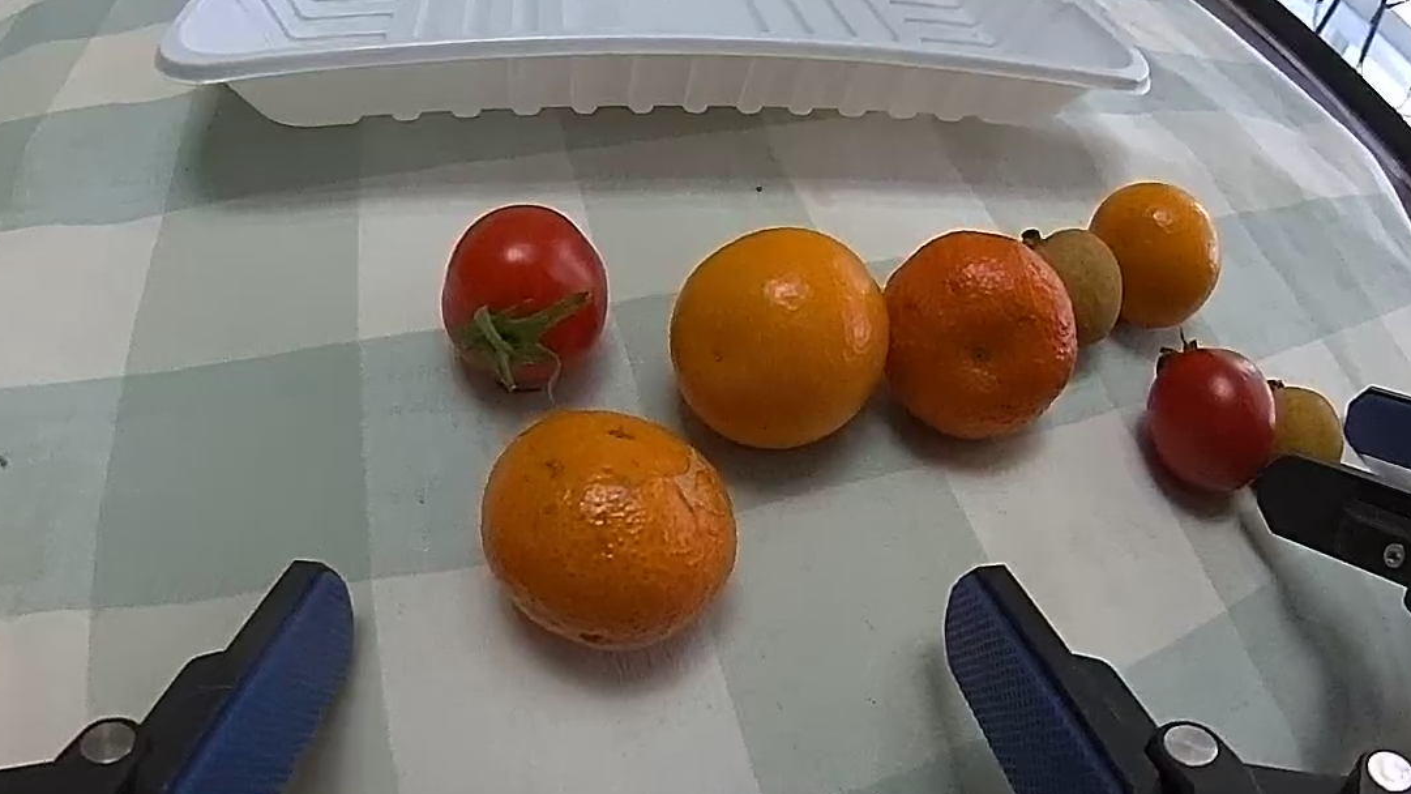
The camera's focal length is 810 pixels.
<question>Taking horizontal pixel position as a number rising toward the right, does the large red tomato at [524, 298] score higher than the small brownish-green fruit at [1081, 263]?</question>
<answer>no</answer>
<question>Were the wrist camera rolled upside down about its lens axis, would the orange at [610, 533] show up to the right or left of the small brownish-green fruit at [1081, 263]?</question>
<answer>right</answer>
<question>If a sensor reports each object's distance from the lens in meters, which reading would be lower, the orange at [610, 533] or the small brownish-green fruit at [1081, 263]?</question>
<answer>the orange</answer>
<question>Which of the small brownish-green fruit at [1081, 263] or the orange at [610, 533] would a wiper moving upward from the image's bottom border reach sooner?</question>
<answer>the orange</answer>
